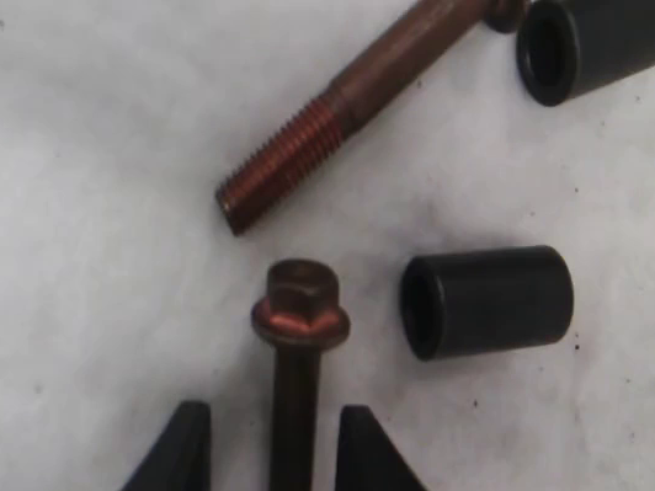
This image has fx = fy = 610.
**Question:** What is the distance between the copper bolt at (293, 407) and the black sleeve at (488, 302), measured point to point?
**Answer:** 4 cm

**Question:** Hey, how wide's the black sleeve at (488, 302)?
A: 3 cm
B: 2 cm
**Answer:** B

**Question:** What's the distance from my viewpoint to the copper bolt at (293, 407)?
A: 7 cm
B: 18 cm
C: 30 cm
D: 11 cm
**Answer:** D

